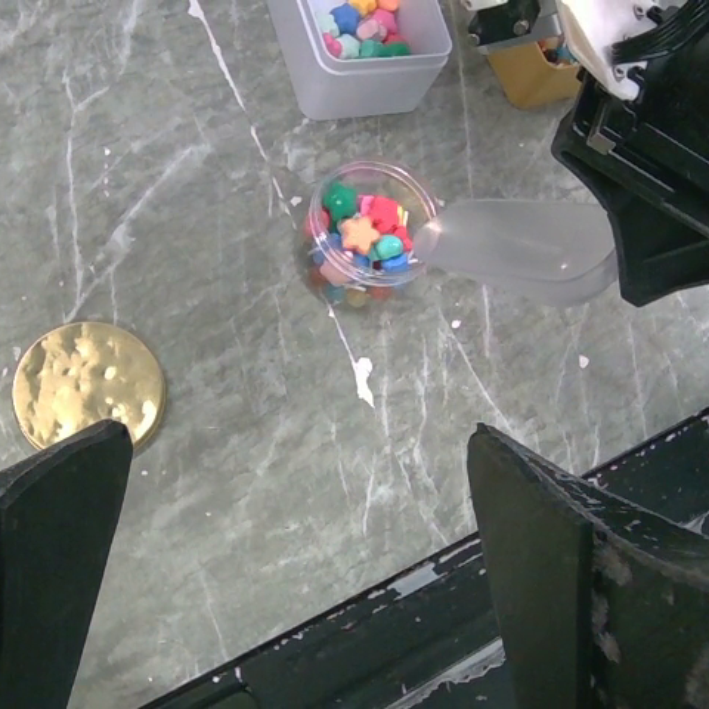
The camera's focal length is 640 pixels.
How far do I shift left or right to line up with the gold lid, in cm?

Left: 12.9 centimeters

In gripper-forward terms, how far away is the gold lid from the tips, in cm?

Roughly 13.6 centimeters

